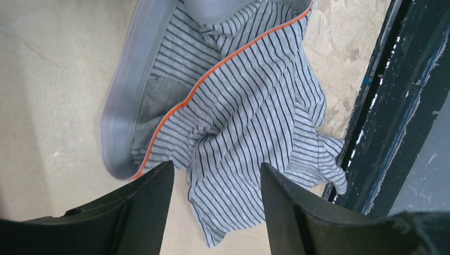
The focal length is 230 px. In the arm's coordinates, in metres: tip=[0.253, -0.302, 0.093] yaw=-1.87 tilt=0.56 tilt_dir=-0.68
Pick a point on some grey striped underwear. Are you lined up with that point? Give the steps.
Grey striped underwear: pixel (214, 108)
Spot straight below the gripper: (202, 132)
Offset right in the picture ≈ 0.012 m
Offset up in the picture ≈ 0.023 m
Picture right, in the arm's axes = (cos(yaw), sin(yaw)) = (cos(-1.87), sin(-1.87)) = (-0.295, -0.956)
Picture up, in the arm's axes = (-sin(yaw), cos(yaw)) = (0.956, -0.295)
Move = offset right * picture right + offset up * picture up = 0.012 * (-0.295, -0.956) + 0.023 * (0.956, -0.295) = (0.018, -0.018) m
New position = tip + move = (0.253, -0.302) + (0.018, -0.018) = (0.271, -0.320) m
Distance to move = sqrt(0.018^2 + (-0.018)^2) = 0.025 m
Lined up (within 0.02 m)? 0.025 >= 0.02, so no
